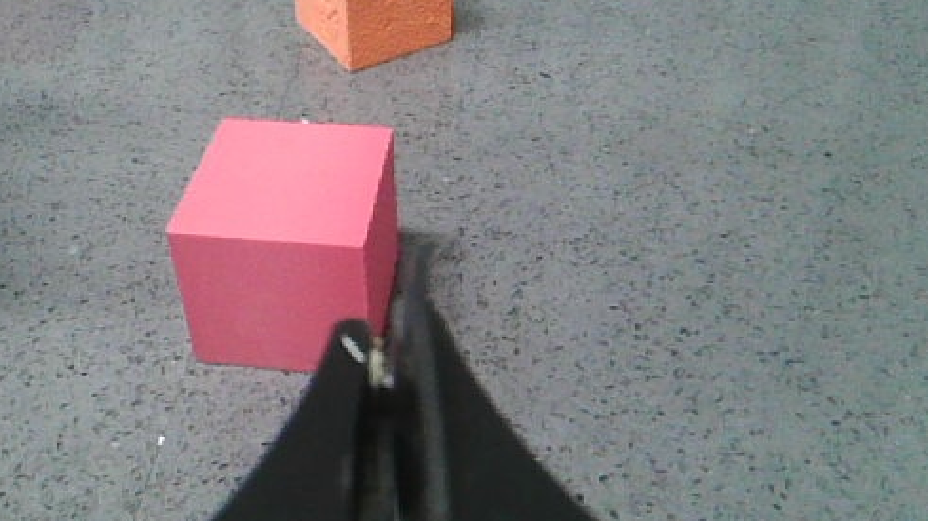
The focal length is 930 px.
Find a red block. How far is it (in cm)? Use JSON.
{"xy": [284, 231], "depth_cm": 28.2}
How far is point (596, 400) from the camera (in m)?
0.30
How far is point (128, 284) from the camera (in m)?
0.35
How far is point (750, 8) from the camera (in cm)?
49.5
